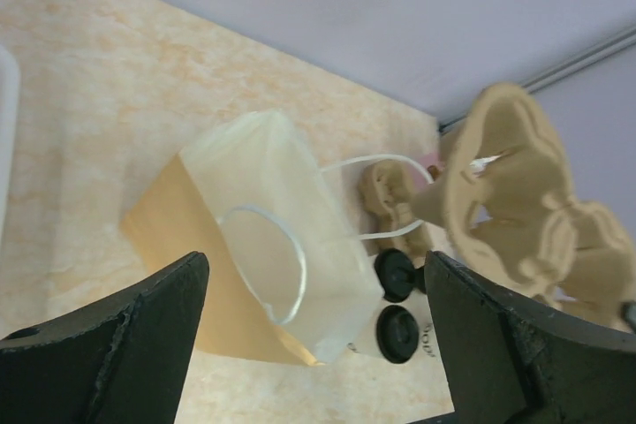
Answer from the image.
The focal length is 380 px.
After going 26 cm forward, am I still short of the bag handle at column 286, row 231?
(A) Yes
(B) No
B
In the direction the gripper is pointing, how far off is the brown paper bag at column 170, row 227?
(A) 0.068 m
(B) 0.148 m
B
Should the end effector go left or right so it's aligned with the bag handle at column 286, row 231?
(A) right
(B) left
B
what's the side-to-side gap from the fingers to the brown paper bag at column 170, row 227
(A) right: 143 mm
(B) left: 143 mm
B
